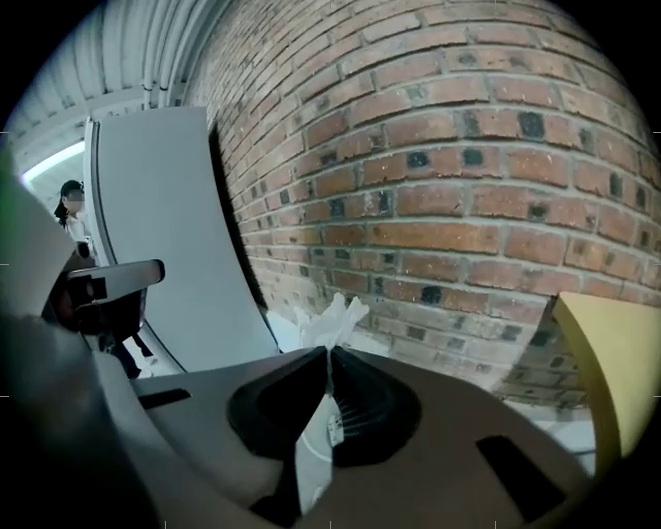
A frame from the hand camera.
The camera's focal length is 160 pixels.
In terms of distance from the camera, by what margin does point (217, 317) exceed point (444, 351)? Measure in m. 0.343
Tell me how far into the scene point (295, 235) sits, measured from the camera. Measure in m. 0.450
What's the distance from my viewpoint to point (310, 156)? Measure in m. 0.309
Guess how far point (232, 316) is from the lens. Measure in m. 0.702
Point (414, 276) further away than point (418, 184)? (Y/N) Y
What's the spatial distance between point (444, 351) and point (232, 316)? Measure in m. 0.870
